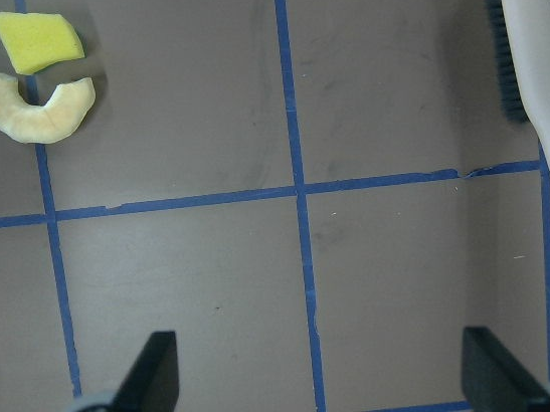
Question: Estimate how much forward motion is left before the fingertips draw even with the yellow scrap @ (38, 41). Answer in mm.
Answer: 271 mm

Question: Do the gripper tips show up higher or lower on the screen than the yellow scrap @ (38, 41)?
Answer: Lower

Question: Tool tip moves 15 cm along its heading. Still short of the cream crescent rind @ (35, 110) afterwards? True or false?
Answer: True

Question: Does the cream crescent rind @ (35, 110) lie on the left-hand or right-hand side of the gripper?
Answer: Left

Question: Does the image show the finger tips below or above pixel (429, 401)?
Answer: Above

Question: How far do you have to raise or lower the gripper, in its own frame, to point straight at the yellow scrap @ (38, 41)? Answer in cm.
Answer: Up by 15.0 cm

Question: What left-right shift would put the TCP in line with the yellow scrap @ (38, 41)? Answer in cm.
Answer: Left by 23.1 cm

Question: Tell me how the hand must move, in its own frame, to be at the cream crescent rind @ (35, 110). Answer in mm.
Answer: Left by 239 mm, up by 89 mm, forward by 274 mm

